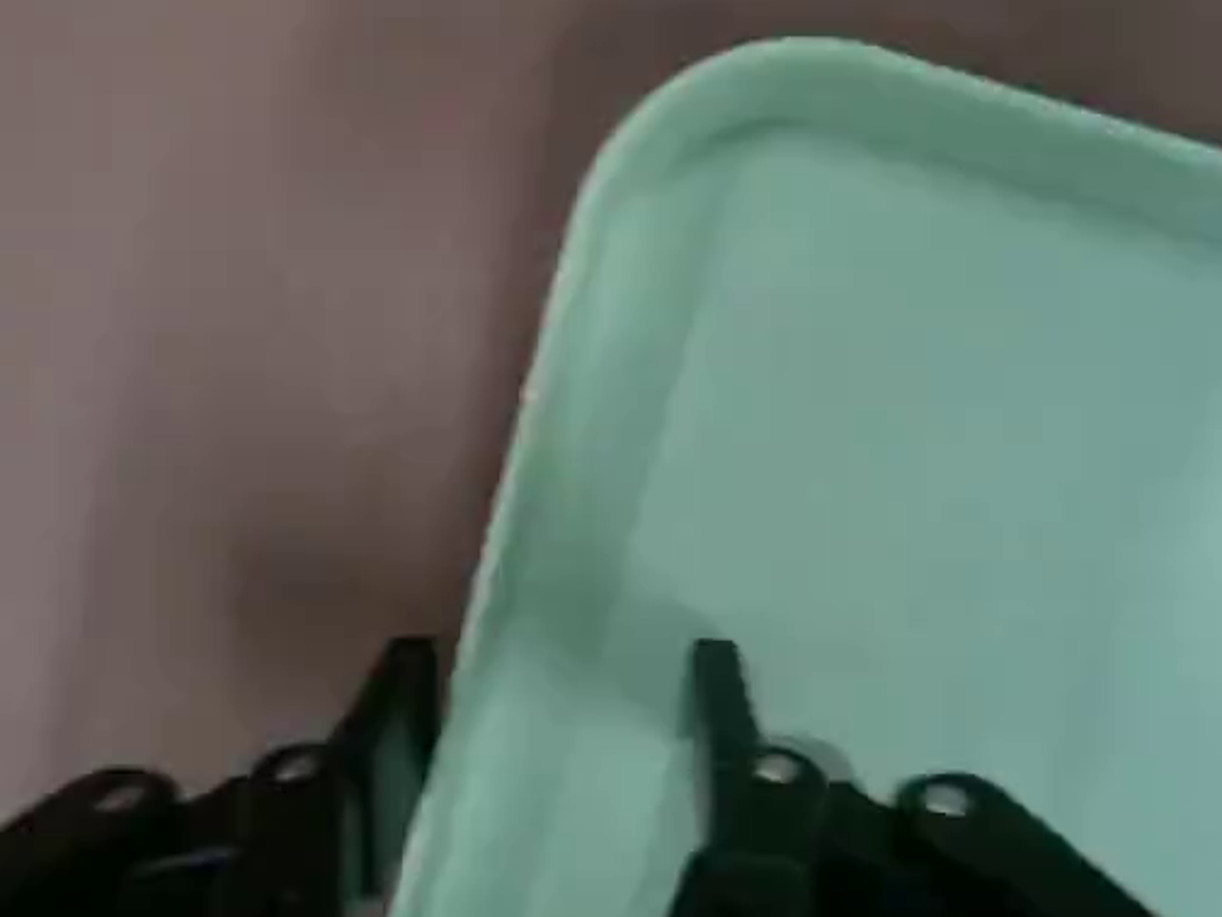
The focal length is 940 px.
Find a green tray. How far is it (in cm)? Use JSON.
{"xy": [958, 391], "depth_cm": 14.1}
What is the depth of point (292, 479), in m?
0.153
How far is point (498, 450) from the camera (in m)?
0.152
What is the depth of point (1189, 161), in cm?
12.8
